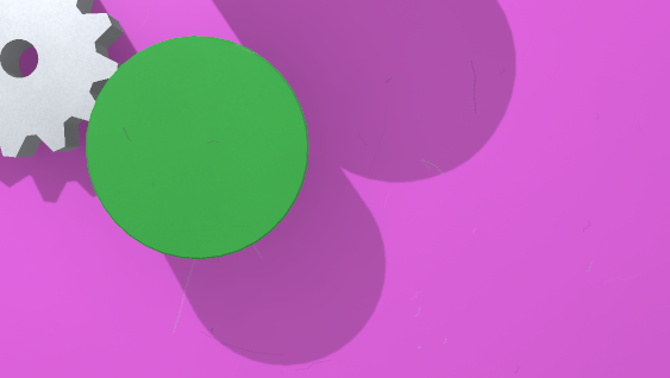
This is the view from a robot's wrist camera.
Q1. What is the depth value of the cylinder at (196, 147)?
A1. approximately 8.4 in

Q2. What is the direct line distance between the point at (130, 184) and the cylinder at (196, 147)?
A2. approximately 0.8 in

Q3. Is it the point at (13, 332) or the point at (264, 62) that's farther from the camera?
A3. the point at (13, 332)

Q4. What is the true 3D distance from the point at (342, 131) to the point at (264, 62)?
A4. approximately 1.9 in

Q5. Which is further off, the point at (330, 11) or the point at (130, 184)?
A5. the point at (330, 11)

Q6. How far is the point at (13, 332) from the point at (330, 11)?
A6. approximately 5.4 in

